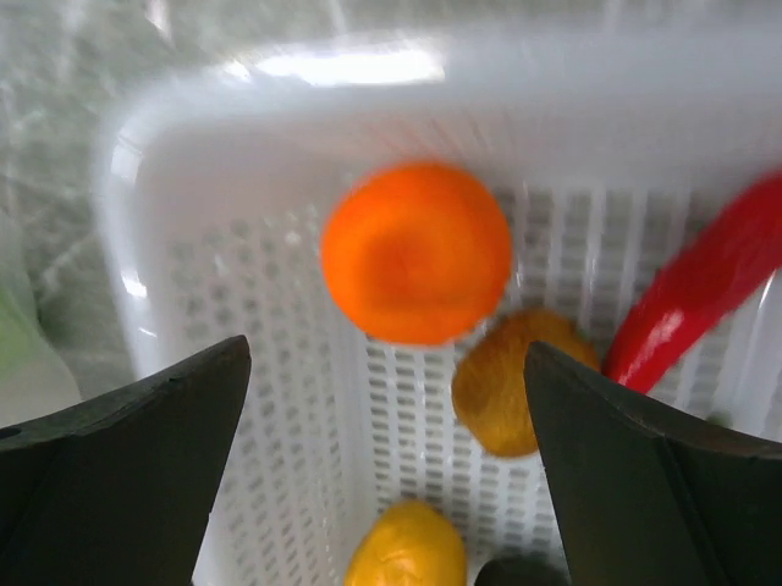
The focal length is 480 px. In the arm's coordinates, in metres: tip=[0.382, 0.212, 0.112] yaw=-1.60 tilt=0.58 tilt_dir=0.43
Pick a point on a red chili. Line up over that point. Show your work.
Red chili: pixel (734, 255)
Going straight down, the gripper lands at: (410, 310)
Error right in the picture ≈ 0.110 m
Error up in the picture ≈ 0.021 m
Picture right, in the arm's axes = (cos(yaw), sin(yaw)) = (cos(-1.60), sin(-1.60)) = (-0.029, -1.000)
Picture up, in the arm's axes = (-sin(yaw), cos(yaw)) = (1.000, -0.029)
Move = error right × picture right + error up × picture up = 0.110 × (-0.029, -1.000) + 0.021 × (1.000, -0.029) = (0.018, -0.111) m
New position = tip + move = (0.382, 0.212) + (0.018, -0.111) = (0.400, 0.101) m
Length of the move = √(0.018² + (-0.111)²) = 0.112 m
Lined up before moving (within 0.02 m)? 0.112 ≥ 0.02, so no
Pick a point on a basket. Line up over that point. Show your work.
Basket: pixel (612, 143)
Going straight down, the gripper lands at: (410, 310)
Error right in the picture ≈ 0.063 m
Error up in the picture ≈ 0.059 m
Picture right, in the arm's axes = (cos(yaw), sin(yaw)) = (cos(-1.60), sin(-1.60)) = (-0.029, -1.000)
Picture up, in the arm's axes = (-sin(yaw), cos(yaw)) = (1.000, -0.029)
Move = error right × picture right + error up × picture up = 0.063 × (-0.029, -1.000) + 0.059 × (1.000, -0.029) = (0.057, -0.065) m
New position = tip + move = (0.382, 0.212) + (0.057, -0.065) = (0.439, 0.147) m
Length of the move = √(0.057² + (-0.065)²) = 0.086 m
Lined up before moving (within 0.02 m)? 0.086 ≥ 0.02, so no
